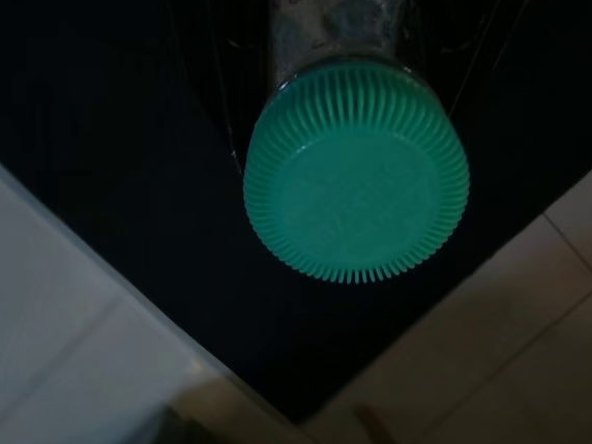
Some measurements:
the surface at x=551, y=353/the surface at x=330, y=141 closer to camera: the surface at x=330, y=141
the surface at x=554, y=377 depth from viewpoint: 77.4 cm
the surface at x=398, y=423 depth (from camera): 77.3 cm
